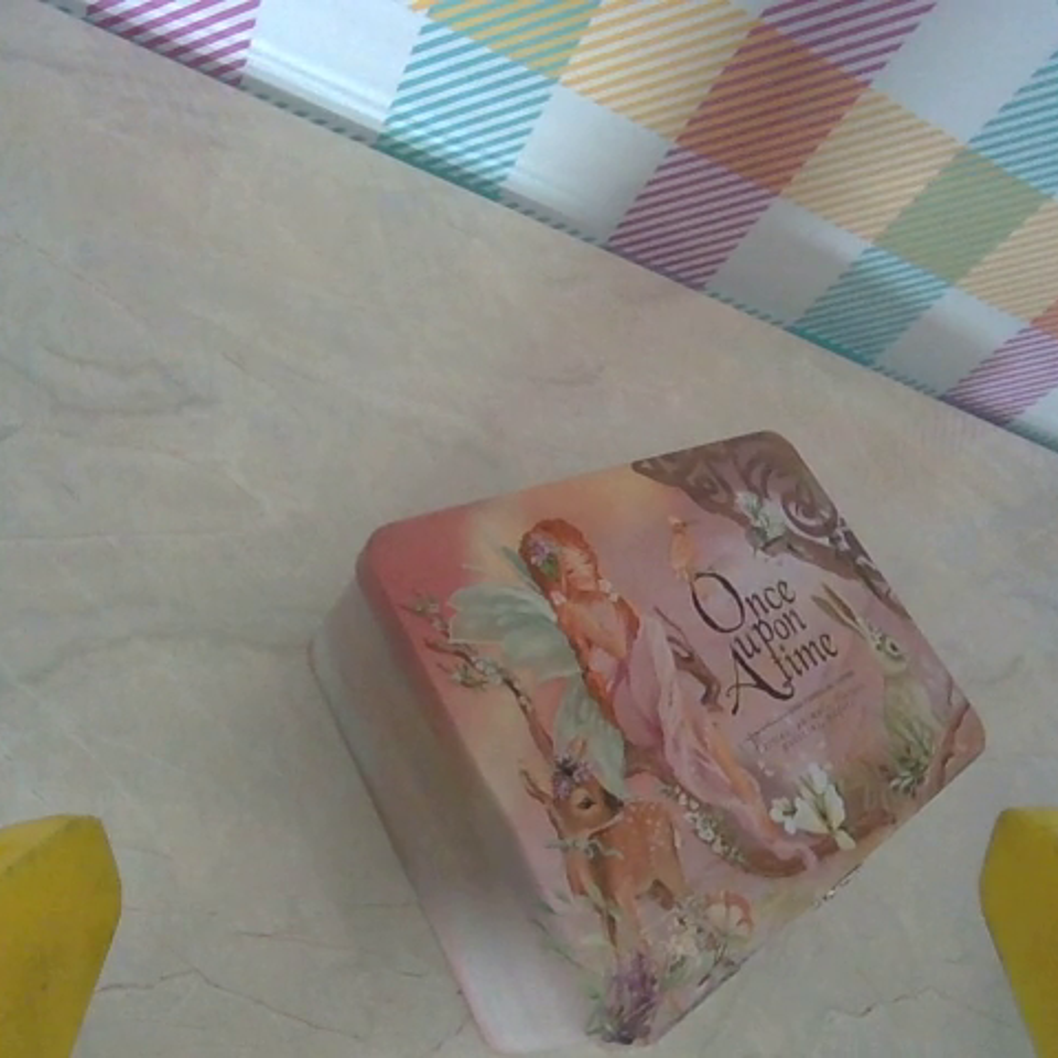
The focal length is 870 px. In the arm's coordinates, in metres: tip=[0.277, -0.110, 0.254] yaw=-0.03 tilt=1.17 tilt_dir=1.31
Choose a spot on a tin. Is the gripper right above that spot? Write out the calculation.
Tin: pixel (653, 717)
Spot straight below the gripper: below the image
Offset right in the image ≈ 0.123 m
Offset up in the image ≈ 0.106 m
Image right, in the arm's axes = (cos(yaw), sin(yaw)) = (cos(-0.03), sin(-0.03)) = (1.000, -0.030)
Image up, in the arm's axes = (-sin(yaw), cos(yaw)) = (0.030, 1.000)
Move = offset right × image right + offset up × image up = 0.123 × (1.000, -0.030) + 0.106 × (0.030, 1.000) = (0.126, 0.102) m
Target = tip + move = (0.277, -0.110) + (0.126, 0.102) = (0.403, -0.008) m
Length of the move = √(0.126² + 0.102²) = 0.162 m
Lined up (within 0.02 m)? 0.162 ≥ 0.02, so no
